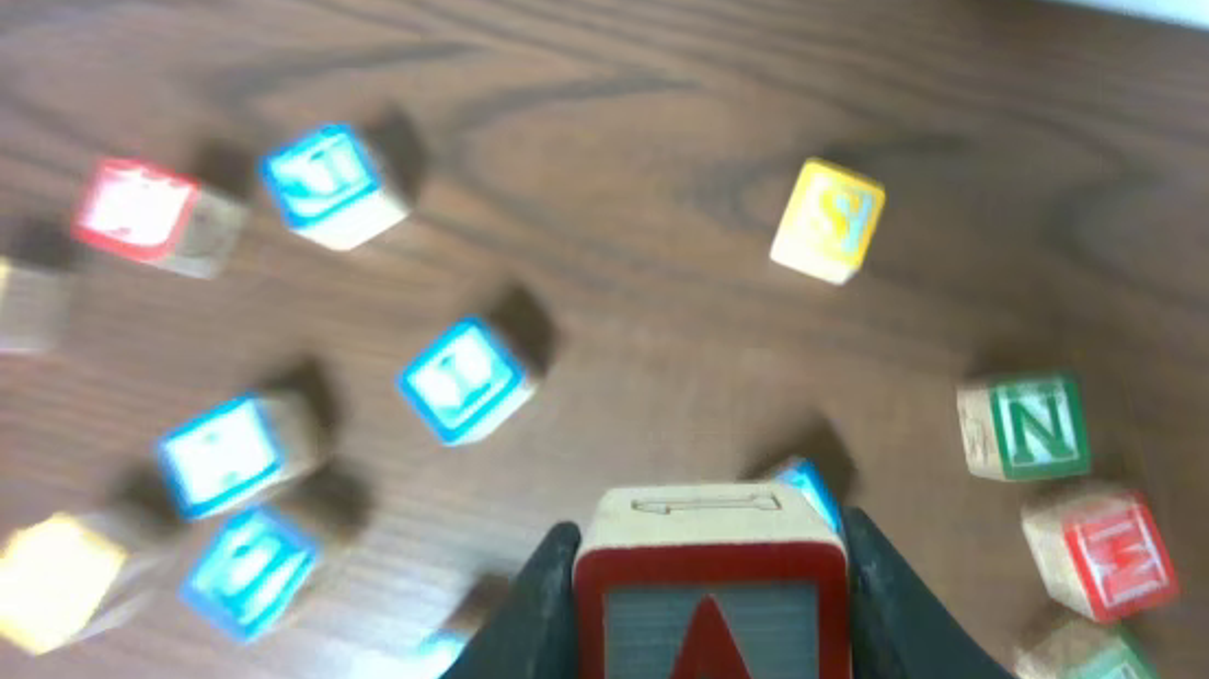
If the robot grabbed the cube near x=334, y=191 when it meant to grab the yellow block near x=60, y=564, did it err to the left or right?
right
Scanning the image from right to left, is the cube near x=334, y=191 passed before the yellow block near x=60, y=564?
yes
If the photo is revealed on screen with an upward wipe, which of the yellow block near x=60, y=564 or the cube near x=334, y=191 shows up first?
the yellow block
